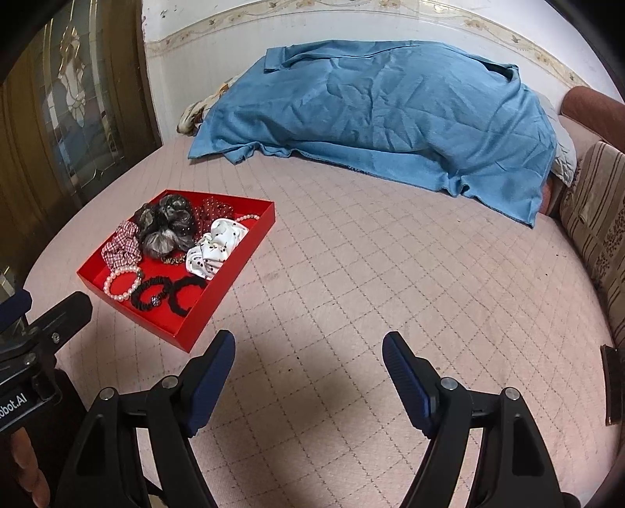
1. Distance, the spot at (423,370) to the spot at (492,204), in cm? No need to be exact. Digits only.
54
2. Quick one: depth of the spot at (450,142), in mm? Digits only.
411
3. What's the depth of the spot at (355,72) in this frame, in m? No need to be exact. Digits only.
0.48
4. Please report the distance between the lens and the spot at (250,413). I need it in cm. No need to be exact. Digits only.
18
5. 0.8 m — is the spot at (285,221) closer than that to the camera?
Yes.
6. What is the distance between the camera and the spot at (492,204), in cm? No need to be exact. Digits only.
42
